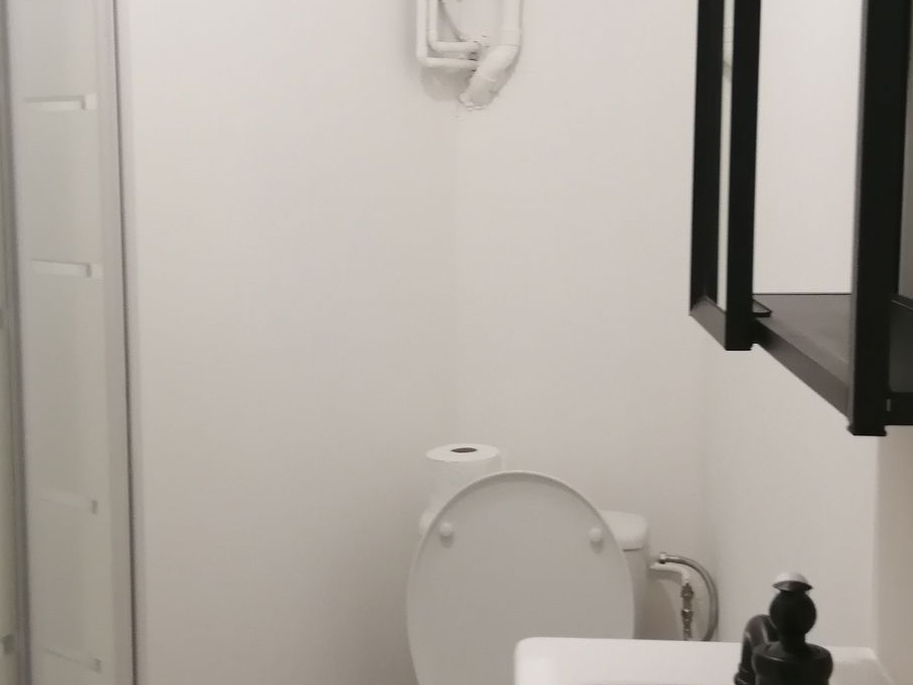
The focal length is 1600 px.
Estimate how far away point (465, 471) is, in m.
2.492
